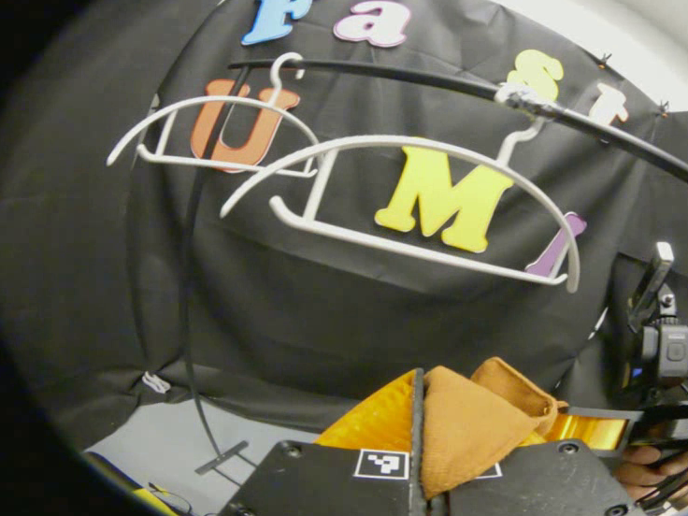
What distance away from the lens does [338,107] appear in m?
0.743

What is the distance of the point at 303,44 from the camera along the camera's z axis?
2.271ft

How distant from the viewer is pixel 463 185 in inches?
29.23

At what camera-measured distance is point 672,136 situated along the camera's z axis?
1.538ft

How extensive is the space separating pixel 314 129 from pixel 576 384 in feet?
4.650

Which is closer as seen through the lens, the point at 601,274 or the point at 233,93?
the point at 233,93

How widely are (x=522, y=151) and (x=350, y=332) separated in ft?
2.812

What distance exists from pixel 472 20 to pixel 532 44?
0.713ft

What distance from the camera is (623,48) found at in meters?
0.460

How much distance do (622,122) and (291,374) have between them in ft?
5.321

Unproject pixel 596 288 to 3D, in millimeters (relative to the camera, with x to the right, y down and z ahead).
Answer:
(869, 143, 769)

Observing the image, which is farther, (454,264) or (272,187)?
(272,187)

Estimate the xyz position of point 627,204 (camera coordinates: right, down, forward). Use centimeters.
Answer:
(91.7, -19.7, 63.8)

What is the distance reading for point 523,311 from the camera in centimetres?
87.7

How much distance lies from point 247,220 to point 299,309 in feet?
1.188

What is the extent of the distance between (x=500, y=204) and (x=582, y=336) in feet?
2.315

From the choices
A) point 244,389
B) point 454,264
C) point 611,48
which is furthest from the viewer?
point 244,389

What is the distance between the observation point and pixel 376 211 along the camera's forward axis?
0.826 metres

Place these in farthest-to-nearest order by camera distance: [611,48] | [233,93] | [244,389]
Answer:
[244,389], [611,48], [233,93]

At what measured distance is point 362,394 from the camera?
115.2 cm

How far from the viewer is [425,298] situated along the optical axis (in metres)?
0.936

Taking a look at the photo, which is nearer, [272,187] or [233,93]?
[233,93]

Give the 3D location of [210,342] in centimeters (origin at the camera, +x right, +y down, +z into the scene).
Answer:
(-54.2, 36.6, 105.0)
